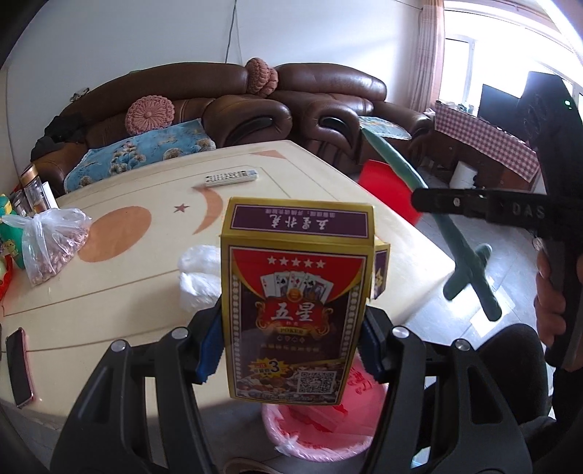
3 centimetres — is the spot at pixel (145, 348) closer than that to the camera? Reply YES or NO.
NO
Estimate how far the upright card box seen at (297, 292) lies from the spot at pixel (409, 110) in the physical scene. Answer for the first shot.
237.4 centimetres
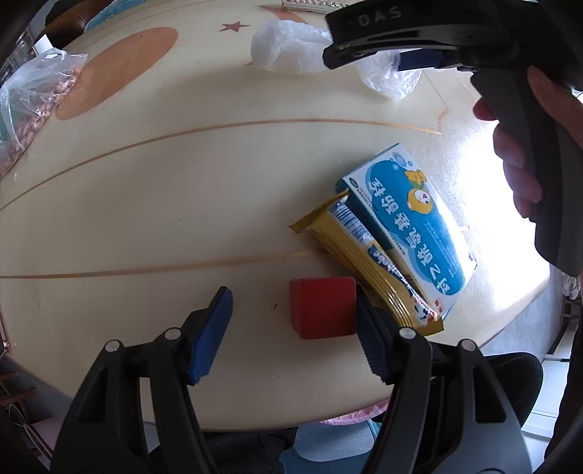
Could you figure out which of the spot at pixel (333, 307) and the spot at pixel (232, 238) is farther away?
The spot at pixel (232, 238)
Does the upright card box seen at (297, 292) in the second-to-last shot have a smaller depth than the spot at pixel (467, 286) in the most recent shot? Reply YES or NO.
YES
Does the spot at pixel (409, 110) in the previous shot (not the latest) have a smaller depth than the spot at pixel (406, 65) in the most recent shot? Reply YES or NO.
NO
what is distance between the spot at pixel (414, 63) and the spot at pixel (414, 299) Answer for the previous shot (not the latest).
337.4 centimetres
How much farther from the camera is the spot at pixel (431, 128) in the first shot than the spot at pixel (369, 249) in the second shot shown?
168.6 centimetres
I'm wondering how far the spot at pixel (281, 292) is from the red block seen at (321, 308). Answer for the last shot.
3.6 centimetres
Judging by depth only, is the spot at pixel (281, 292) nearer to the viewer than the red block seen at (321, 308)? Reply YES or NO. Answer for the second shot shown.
NO
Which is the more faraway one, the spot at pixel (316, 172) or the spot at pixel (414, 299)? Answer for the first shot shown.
The spot at pixel (316, 172)
